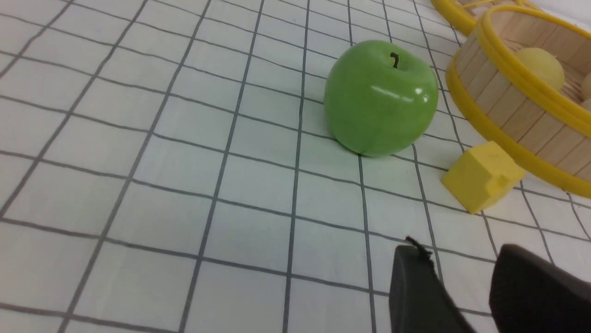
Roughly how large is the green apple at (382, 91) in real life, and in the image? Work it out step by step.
True span ≈ 7.8 cm
Edges: (349, 148), (407, 51)
Span in pixels = √((407 − 349)² + (148 − 51)²) = 113 px
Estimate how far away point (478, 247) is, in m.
0.28
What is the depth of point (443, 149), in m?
0.35
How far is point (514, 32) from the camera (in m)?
0.48
